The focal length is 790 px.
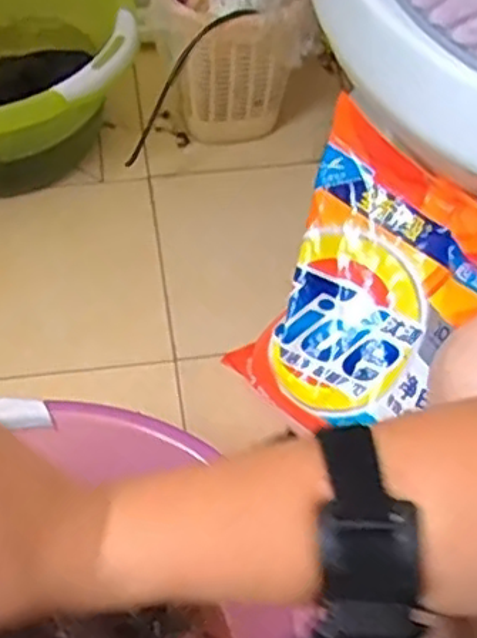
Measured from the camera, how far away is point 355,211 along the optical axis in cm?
78.5

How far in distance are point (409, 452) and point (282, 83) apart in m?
0.875

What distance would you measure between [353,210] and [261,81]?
35.9 cm

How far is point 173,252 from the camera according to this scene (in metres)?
1.019

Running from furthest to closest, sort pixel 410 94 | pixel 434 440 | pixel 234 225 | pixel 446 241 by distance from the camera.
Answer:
pixel 234 225 → pixel 446 241 → pixel 410 94 → pixel 434 440

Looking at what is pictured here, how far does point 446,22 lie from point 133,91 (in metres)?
0.700

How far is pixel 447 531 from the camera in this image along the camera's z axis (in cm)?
27.5

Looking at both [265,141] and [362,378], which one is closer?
[362,378]

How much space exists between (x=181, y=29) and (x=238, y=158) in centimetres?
19.2

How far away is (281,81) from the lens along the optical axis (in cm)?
108.2

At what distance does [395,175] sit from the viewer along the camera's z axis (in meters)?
0.768

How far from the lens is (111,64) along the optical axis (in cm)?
96.6

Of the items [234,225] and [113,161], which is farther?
[113,161]

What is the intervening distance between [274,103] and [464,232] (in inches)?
18.62

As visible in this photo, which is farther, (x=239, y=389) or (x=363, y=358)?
(x=239, y=389)

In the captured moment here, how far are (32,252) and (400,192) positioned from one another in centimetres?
47.6

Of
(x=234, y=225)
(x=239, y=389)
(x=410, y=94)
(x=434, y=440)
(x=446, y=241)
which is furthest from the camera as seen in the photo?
(x=234, y=225)

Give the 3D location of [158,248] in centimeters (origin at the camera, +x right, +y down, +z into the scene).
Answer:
(-10.2, -9.0, 102.6)

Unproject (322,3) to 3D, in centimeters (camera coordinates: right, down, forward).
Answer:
(7.1, -26.8, 70.8)

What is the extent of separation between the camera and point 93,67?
95.6cm

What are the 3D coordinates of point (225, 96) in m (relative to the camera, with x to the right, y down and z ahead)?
(-0.018, -0.292, 1.077)

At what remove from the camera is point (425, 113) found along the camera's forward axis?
0.613 m

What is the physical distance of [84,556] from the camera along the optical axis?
0.277 metres
